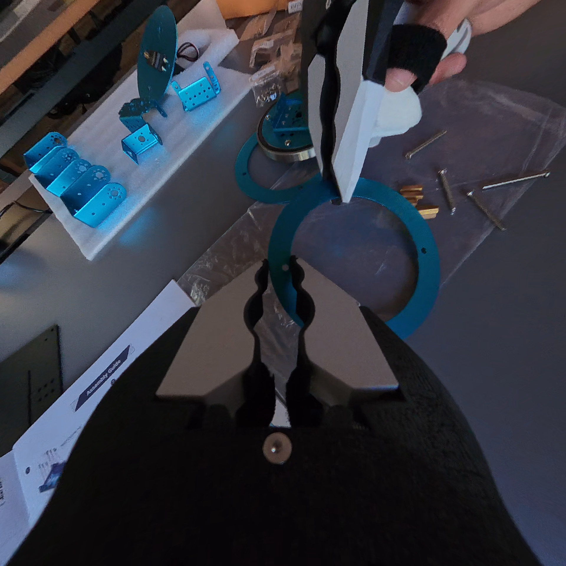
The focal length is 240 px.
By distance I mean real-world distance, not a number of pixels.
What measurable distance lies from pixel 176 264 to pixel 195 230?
0.04 meters

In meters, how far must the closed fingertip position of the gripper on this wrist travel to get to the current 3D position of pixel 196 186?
0.19

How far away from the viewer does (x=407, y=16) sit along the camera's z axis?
147 mm

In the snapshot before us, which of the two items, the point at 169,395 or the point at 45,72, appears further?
the point at 45,72

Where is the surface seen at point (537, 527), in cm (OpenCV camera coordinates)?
(12.3, 11.9, 11.5)

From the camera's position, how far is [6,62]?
71.2cm

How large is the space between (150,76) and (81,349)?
0.39 m

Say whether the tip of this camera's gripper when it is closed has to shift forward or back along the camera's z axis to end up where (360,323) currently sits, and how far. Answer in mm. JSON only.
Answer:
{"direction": "back", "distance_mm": 65}

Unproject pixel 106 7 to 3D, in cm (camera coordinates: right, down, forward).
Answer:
(-62.2, -97.3, 83.9)

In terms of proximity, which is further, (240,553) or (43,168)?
(43,168)

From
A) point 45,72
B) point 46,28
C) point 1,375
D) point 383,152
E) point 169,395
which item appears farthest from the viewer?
point 45,72

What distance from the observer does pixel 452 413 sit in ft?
0.20

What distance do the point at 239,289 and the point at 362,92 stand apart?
127mm

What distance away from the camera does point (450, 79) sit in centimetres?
22.1

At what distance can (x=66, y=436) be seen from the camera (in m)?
0.21

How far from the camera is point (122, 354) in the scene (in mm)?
223

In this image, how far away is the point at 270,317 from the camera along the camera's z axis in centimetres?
19.3

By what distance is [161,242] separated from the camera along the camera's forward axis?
0.859 feet

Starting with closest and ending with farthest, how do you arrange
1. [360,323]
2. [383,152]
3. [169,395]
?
1. [169,395]
2. [360,323]
3. [383,152]

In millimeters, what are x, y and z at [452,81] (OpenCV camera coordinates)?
(157, -186, 219)

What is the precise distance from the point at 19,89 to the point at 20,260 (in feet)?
3.17

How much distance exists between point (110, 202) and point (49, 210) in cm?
15.6

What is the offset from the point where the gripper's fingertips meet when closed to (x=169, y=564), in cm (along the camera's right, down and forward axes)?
(-1.7, 5.8, -11.6)

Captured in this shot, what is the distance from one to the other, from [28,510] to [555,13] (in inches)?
24.25

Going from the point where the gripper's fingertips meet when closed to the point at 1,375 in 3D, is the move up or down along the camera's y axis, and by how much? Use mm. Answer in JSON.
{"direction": "down", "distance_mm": 116}

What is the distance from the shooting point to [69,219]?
1.059ft

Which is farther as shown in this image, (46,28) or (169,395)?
(46,28)
